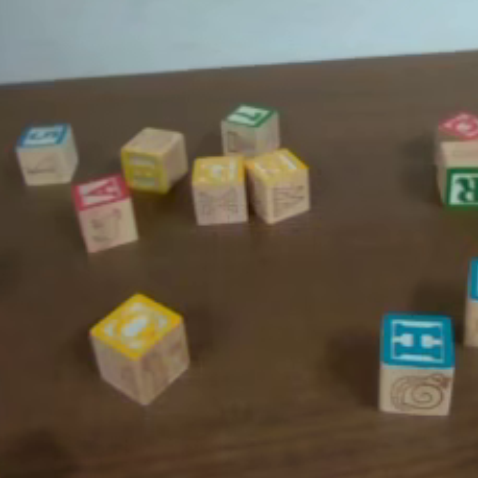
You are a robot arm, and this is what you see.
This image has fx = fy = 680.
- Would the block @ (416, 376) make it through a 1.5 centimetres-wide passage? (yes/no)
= No.
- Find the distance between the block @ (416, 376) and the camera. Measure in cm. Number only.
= 27.9
